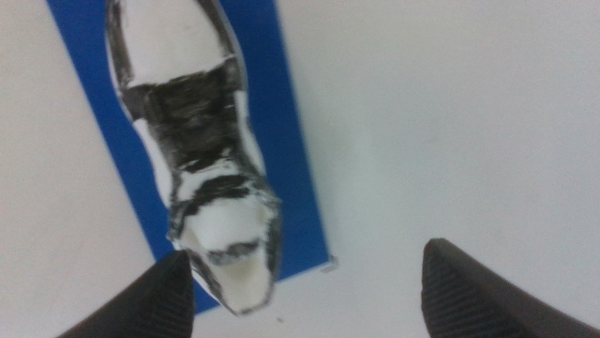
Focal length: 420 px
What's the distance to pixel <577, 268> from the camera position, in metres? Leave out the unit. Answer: 0.333
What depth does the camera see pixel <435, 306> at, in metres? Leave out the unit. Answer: 0.114
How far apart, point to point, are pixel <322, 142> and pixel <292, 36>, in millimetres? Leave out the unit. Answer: 59
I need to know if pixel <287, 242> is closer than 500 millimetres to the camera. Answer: Yes.
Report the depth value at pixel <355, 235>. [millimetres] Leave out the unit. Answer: 264
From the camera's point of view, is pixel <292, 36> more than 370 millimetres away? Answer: No.
